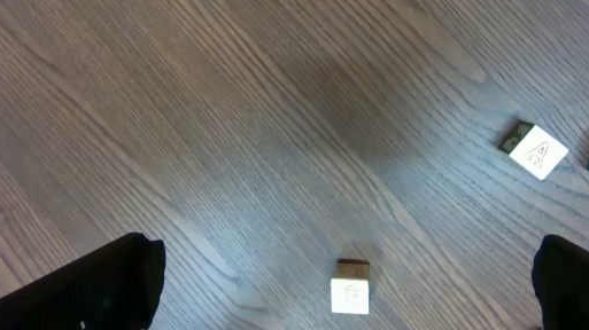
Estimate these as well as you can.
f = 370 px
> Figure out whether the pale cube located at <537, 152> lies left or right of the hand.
Right.
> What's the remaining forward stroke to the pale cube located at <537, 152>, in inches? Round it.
Around 7 in forward.
